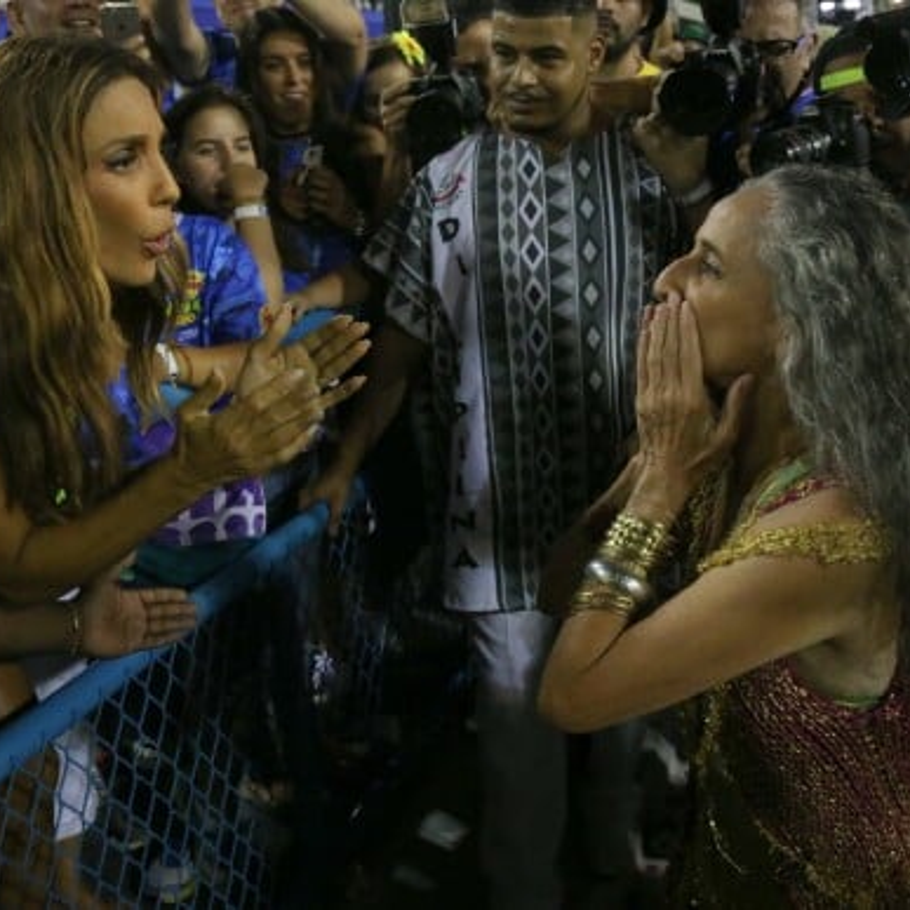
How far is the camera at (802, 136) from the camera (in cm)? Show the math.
Edges: (752, 144), (870, 136)
Actual size ≈ 22.0 cm
Apparent size = √((870 - 752)² + (144 - 136)²) = 118 px
Focal length ≈ 1230 px
Depth = focal length · actual size / apparent size = 1230 · 22.0 / 118 = 229.3 cm
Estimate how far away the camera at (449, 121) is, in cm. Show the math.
Edges: (417, 79), (417, 170)
Actual size ≈ 19.3 cm
Apparent size = 170 - 79 = 91 px
Depth = focal length · actual size / apparent size = 1230 · 19.3 / 91 = 260.9 cm
